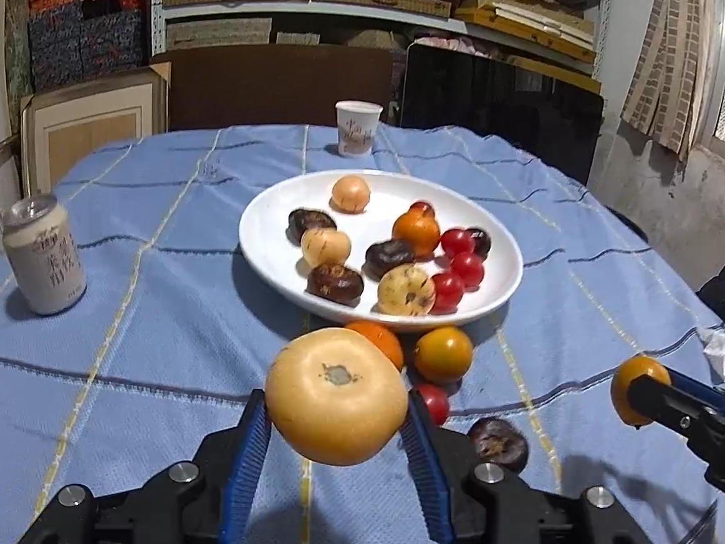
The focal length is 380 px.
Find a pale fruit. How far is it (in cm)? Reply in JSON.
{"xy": [338, 397], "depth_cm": 10.3}
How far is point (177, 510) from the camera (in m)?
0.062
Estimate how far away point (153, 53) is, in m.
1.078
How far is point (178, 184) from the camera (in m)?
0.463
